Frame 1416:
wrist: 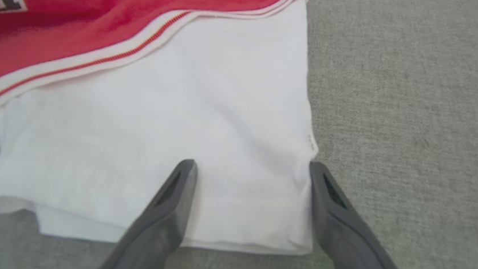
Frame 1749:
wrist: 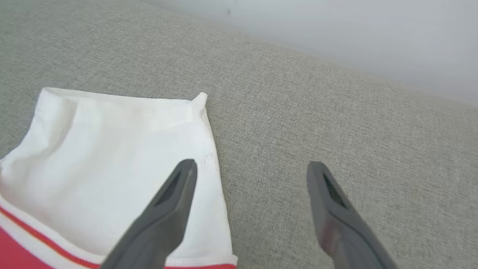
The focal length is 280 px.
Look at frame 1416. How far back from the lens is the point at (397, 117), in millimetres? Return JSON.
{"estimate_mm": 125}
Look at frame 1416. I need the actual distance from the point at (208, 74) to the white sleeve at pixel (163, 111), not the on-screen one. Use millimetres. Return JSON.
{"estimate_mm": 25}
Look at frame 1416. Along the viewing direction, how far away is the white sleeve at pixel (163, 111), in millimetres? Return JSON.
{"estimate_mm": 122}
